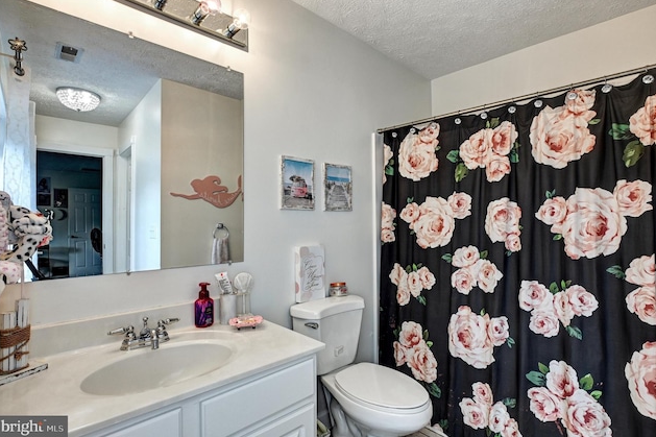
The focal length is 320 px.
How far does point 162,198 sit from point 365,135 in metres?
1.35

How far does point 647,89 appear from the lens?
4.38 feet

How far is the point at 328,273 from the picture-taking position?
6.30ft

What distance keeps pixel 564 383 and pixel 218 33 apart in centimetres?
228

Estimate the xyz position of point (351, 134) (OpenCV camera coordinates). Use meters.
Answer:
(0.16, -0.55, 2.09)

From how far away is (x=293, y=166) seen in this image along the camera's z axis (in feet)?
5.70

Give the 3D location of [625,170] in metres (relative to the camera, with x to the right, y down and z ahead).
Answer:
(1.29, -0.21, 1.39)

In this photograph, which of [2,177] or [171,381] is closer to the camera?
[2,177]

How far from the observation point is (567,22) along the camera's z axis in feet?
6.42

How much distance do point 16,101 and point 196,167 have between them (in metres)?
0.59

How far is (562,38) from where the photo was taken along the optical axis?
6.90ft

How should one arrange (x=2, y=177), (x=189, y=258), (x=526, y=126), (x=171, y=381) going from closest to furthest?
(x=2, y=177) → (x=171, y=381) → (x=189, y=258) → (x=526, y=126)

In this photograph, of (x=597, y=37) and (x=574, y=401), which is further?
(x=597, y=37)

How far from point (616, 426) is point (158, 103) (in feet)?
7.85

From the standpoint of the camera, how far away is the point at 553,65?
2.15 m

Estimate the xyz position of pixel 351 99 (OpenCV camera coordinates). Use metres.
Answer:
(0.16, -0.77, 2.09)

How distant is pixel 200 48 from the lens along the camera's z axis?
1.43 metres

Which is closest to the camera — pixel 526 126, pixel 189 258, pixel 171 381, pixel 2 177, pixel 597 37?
pixel 2 177

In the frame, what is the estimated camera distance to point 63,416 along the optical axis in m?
0.74

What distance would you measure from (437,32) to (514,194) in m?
1.15

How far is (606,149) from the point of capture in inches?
56.7

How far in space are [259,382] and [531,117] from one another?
67.8 inches
